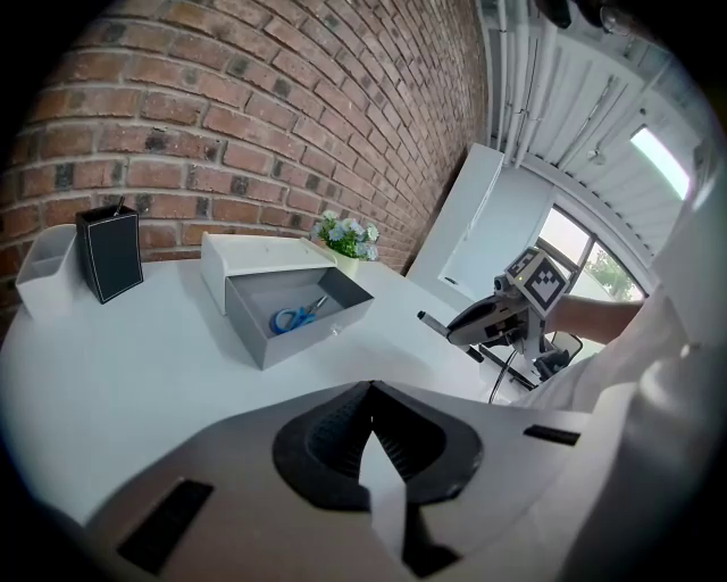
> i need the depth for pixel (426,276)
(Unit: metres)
~1.374 metres
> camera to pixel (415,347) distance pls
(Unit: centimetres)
~36.1 centimetres
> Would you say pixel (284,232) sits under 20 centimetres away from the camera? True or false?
False
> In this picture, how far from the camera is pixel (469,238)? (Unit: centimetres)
~205.4 centimetres
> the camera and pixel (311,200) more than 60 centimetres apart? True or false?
False
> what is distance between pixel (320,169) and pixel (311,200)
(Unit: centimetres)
~9.3 centimetres
